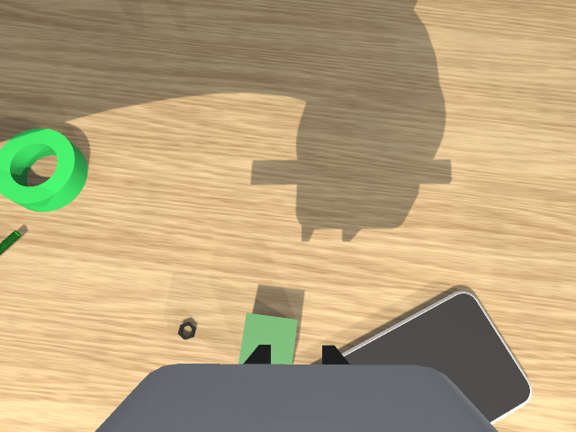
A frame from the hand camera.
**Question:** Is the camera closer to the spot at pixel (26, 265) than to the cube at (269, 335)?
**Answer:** No

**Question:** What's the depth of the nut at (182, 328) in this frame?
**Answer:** Approx. 26.9cm

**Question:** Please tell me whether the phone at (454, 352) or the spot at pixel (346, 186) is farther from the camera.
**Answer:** The spot at pixel (346, 186)

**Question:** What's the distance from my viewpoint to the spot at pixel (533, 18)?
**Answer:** Approx. 33.9cm

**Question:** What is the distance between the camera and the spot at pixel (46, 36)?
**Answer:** Approx. 34.1cm

